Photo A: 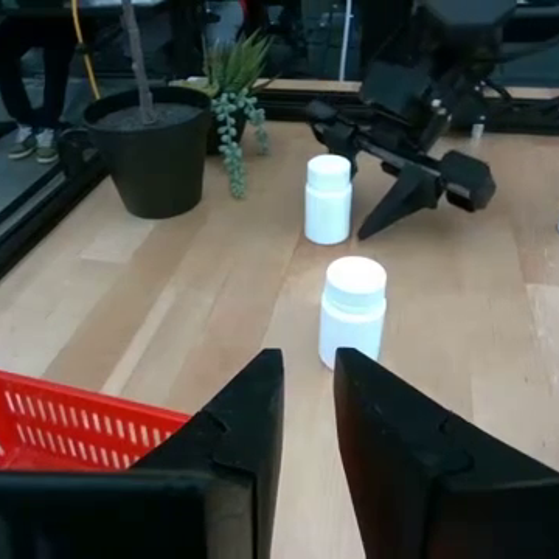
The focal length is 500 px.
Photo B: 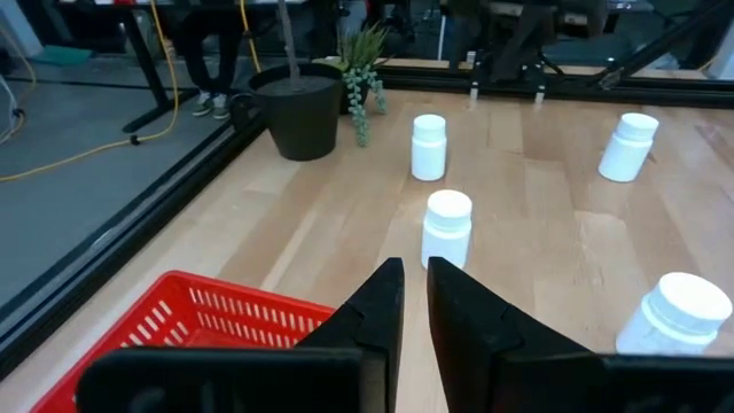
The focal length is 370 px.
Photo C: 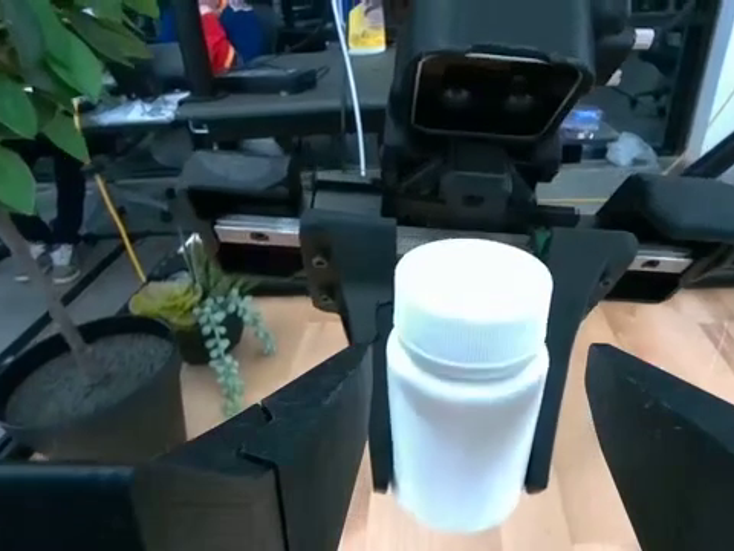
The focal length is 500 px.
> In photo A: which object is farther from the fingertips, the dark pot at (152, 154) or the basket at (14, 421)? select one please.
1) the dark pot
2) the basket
1
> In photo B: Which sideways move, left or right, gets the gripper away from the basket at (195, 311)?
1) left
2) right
2
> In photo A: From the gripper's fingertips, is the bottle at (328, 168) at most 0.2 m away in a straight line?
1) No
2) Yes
1
